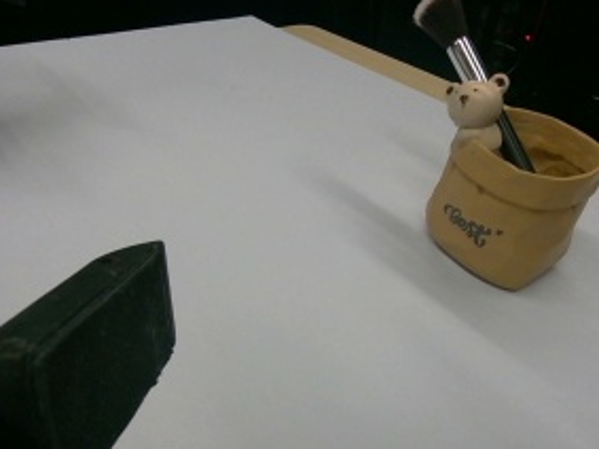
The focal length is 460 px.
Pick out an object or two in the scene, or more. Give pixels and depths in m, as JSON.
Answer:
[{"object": "tilted brush", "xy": [458, 41], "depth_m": 0.254}]

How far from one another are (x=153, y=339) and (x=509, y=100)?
2.11 meters

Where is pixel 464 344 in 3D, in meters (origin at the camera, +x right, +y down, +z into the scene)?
(0.083, 0.060, 0.221)

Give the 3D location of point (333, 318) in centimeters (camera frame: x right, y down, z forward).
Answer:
(1.8, 4.9, 23.6)

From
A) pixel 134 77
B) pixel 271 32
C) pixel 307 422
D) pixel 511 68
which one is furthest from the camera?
pixel 511 68

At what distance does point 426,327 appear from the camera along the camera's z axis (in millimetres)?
229

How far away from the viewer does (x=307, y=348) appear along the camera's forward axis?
221 mm

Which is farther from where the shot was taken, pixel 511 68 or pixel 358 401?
pixel 511 68

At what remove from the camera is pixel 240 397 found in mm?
202

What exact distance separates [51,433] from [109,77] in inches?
18.94

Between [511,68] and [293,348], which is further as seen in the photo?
[511,68]

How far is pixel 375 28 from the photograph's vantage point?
1636mm

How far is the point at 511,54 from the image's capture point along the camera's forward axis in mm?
1795

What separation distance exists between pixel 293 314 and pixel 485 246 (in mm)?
109

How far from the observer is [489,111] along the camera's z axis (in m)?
0.22

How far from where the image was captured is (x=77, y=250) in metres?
0.28

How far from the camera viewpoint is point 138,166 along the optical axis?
1.149ft

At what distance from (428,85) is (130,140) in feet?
1.13
